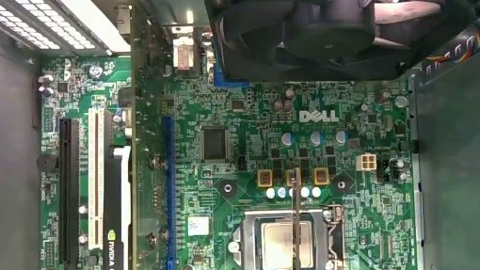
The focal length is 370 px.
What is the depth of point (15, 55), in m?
0.221
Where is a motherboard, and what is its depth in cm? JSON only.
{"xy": [168, 164], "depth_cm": 23.0}
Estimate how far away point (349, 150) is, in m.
0.251
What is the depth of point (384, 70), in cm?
19.1
